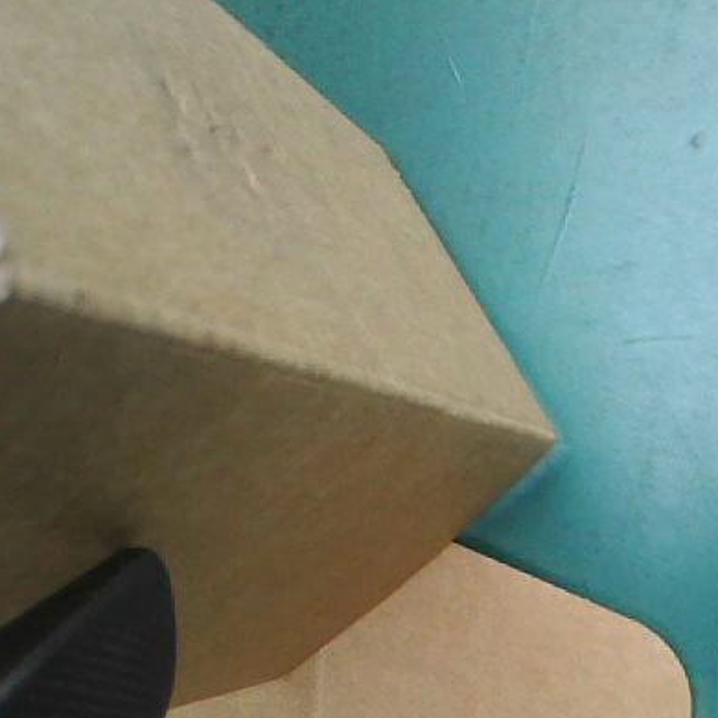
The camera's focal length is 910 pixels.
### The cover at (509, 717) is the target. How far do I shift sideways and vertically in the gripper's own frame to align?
Right 0.6 cm, down 9.3 cm

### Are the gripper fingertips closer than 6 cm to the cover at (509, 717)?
No

